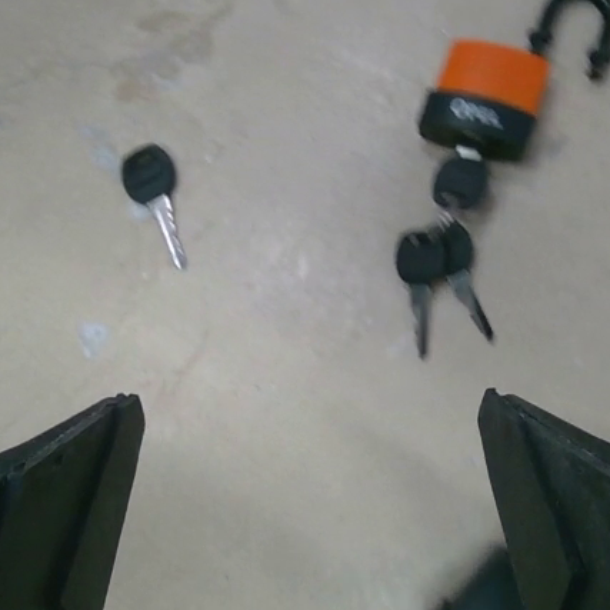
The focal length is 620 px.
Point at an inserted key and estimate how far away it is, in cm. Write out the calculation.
Location: (460, 185)
Endpoints: (433, 180), (487, 186)
Apparent size = sqrt((487 - 433)^2 + (186 - 180)^2) = 54 px
Real size: about 2.2 cm
Depth = focal length * real size / apparent size = 620 * 2.2 / 54 = 25.3 cm
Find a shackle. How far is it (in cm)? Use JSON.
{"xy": [575, 20], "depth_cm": 26.6}
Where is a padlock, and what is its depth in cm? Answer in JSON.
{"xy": [486, 100], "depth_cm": 24.8}
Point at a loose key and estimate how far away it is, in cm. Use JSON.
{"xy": [157, 196], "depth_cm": 30.2}
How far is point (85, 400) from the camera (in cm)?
30.3
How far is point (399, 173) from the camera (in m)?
0.28
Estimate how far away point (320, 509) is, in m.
0.27
